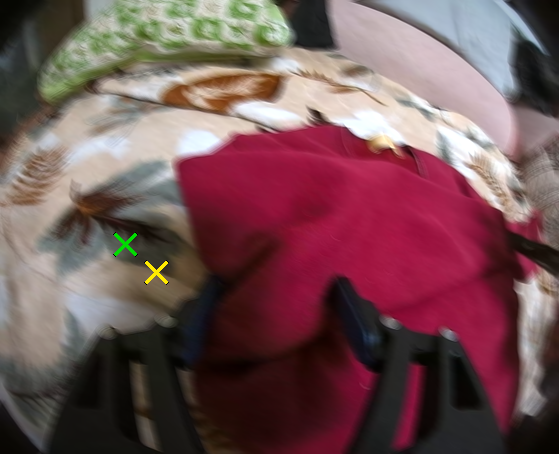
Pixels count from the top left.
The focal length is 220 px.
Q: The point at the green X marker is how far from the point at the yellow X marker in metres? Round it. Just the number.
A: 0.04
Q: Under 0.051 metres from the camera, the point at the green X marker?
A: no
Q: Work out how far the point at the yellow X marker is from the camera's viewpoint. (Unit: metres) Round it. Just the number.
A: 0.11
